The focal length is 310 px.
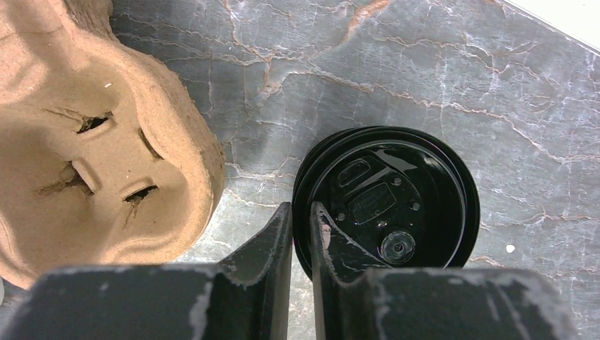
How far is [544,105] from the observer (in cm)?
21.6

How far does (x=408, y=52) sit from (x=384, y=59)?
1.7 cm

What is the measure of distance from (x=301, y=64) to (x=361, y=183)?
0.094 metres

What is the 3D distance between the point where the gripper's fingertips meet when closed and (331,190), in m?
0.018

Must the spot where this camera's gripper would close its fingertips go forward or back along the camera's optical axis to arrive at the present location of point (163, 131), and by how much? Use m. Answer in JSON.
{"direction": "back", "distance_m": 0.020}

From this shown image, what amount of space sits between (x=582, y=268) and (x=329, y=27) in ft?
0.913

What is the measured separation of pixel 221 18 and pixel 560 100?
0.786 feet

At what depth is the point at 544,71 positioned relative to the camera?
21.0cm

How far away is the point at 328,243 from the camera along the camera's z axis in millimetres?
93

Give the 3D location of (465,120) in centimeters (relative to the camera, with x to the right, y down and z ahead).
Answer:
(11.4, -3.5, 21.5)

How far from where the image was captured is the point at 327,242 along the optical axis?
93mm

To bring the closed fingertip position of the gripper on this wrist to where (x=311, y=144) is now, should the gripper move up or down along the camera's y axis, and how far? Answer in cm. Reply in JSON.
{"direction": "up", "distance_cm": 3.7}

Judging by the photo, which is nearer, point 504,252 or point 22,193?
point 22,193

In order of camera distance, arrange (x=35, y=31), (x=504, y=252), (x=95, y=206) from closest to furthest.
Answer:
1. (x=35, y=31)
2. (x=95, y=206)
3. (x=504, y=252)

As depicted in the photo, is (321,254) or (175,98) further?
(175,98)

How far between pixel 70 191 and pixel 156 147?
69 millimetres

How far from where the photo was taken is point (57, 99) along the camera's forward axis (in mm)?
134

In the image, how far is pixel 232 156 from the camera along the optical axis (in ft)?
0.693

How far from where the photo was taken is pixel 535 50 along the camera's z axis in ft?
0.678

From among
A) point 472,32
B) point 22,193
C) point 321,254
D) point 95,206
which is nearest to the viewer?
point 321,254

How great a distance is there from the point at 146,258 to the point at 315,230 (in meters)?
0.084

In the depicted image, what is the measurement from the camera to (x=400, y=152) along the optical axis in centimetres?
14.7

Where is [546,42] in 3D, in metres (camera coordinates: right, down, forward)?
(0.164, -0.088, 0.206)

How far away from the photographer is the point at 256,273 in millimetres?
70

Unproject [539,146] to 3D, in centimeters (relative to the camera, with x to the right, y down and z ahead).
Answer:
(17.2, -1.8, 22.3)

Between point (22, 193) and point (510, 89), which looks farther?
point (510, 89)

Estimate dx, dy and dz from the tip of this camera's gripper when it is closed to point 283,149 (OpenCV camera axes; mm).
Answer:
(-13, -34, 63)
